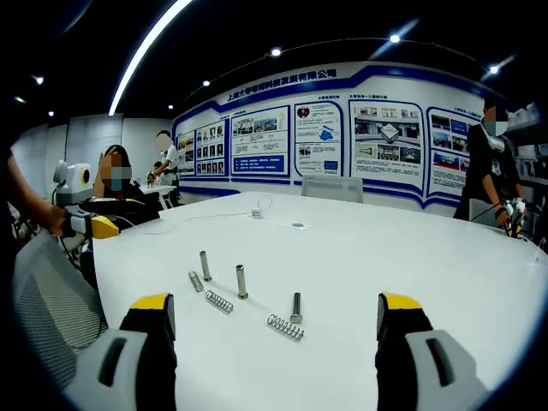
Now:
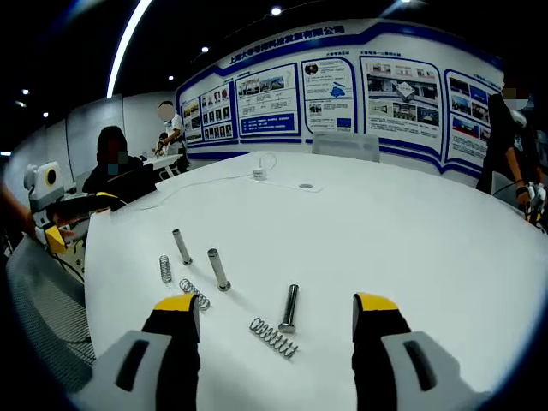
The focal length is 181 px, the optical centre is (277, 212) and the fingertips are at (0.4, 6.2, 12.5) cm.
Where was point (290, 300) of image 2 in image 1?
[296, 301]
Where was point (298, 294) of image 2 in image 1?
[301, 299]
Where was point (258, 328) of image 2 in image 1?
[273, 321]
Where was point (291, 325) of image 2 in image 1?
[299, 316]
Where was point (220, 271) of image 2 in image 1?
[242, 283]
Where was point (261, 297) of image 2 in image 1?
[273, 302]
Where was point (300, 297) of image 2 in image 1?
[303, 301]
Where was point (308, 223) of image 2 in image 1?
[303, 253]
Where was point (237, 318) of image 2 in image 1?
[256, 317]
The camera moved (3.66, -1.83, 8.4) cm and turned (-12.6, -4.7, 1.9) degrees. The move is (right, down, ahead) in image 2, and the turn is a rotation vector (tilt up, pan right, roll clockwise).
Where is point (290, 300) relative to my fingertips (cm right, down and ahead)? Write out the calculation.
In image 1: (296, 301)
Lens distortion: too large to triangulate
Depth by eye ≈ 17.3 cm
Right of the camera ≈ 1.4 cm
Down from the camera ≈ 9.2 cm
From the fingertips = (right, down, depth) - fingertips = (1.4, 9.2, 17.3) - (0.4, 6.2, 12.5) = (1.0, 3.0, 4.8) cm
Between the fingers? no
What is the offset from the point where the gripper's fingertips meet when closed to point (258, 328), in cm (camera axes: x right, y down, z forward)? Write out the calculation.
In image 1: (273, 321)
Lens distortion: large, but it has little effect on this depth
With the camera's turn undone = (273, 321) rotated by (12.6, 4.7, -1.9) degrees = (290, 272)
Parallax in y = 272 - 328 = -56 px
Pixels from centre = 272 - 212 = 60 px
Depth = (focal length · move down - pixels from centre · move ahead) / parallax = (181 · (-1.83) - 60 · 8.4) / (-56) = (-331.23 - 504) / (-56) = -835.23 / (-56) = 14.9 cm
Right of the camera ≈ -1.9 cm
Down from the camera ≈ 11.3 cm
From the fingertips = (right, down, depth) - fingertips = (-1.9, 11.3, 14.9) - (0.4, 6.2, 12.5) = (-2.3, 5.1, 2.4) cm
Between the fingers? no
